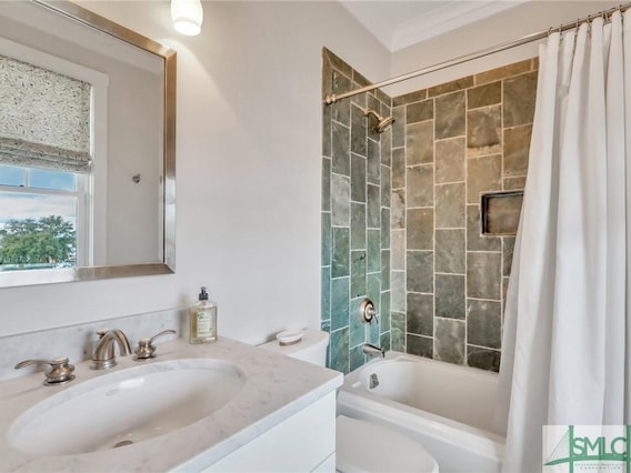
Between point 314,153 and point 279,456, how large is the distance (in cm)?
139

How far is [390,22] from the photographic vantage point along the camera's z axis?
225 cm

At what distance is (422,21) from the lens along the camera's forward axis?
2256mm

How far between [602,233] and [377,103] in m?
1.50

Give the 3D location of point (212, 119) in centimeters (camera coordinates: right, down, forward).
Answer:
(-38, -43, 123)

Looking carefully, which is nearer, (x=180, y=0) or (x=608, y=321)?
(x=180, y=0)

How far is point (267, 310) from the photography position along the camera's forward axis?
146 cm

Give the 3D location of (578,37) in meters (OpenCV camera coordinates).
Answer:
(1.03, -0.79, 1.38)

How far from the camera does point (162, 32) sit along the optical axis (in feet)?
3.52

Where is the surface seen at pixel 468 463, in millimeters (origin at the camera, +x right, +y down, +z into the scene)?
(587, 878, 1332)

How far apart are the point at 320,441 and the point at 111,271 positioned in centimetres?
72

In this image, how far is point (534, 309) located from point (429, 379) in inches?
41.2

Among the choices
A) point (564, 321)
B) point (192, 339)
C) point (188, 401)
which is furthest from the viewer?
point (564, 321)

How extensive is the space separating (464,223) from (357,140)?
86 cm

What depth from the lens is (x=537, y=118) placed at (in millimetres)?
1421

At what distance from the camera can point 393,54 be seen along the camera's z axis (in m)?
2.48

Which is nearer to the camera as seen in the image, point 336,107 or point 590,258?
point 590,258

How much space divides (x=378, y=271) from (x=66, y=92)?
6.18ft

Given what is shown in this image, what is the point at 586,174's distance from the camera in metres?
1.29

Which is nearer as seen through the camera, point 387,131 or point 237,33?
point 237,33

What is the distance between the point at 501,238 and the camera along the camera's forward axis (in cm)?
206

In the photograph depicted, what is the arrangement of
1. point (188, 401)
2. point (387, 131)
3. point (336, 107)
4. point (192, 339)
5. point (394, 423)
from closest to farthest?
point (188, 401) → point (192, 339) → point (394, 423) → point (336, 107) → point (387, 131)

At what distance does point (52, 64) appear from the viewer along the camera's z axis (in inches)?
33.6
